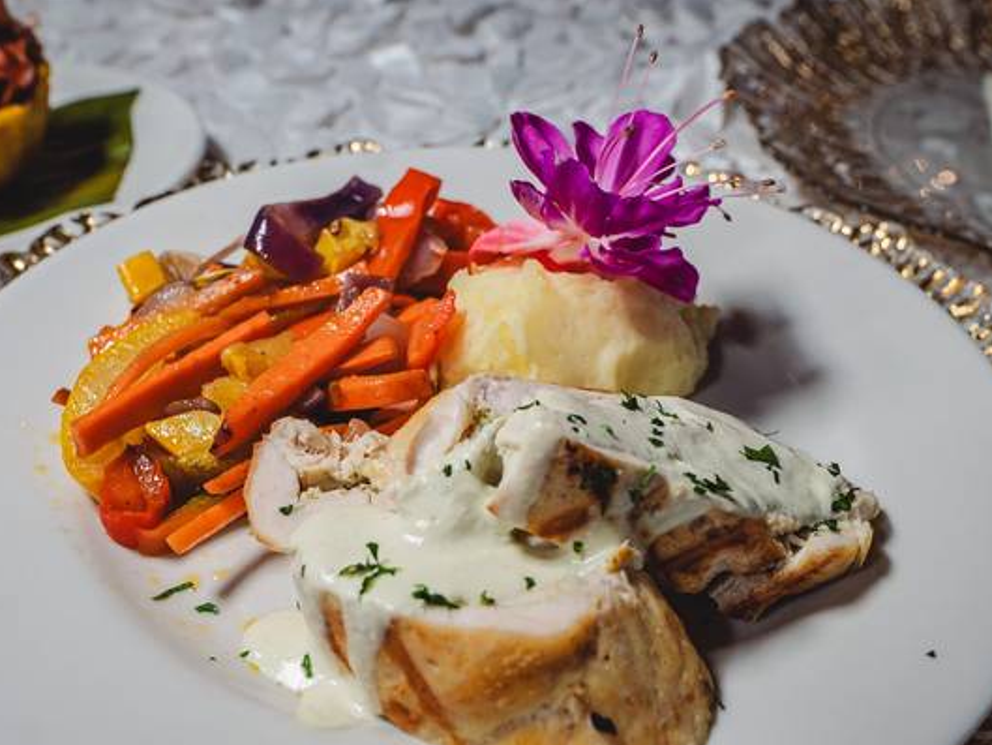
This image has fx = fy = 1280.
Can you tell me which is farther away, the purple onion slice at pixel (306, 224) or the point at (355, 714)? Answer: purple onion slice at pixel (306, 224)
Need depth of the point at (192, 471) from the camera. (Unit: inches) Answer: 13.9
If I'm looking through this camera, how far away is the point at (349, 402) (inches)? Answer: 14.2
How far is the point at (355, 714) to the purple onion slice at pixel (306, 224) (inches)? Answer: 6.4
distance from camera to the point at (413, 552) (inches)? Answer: 11.6
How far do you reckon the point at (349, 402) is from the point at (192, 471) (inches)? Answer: 1.8
